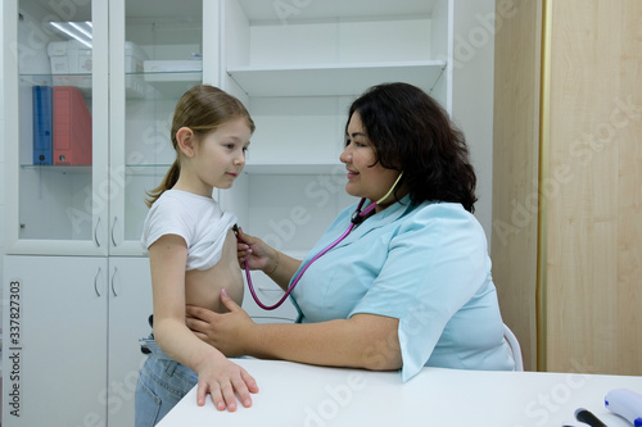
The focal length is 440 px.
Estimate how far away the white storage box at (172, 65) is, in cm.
195.8
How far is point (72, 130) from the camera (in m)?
1.954
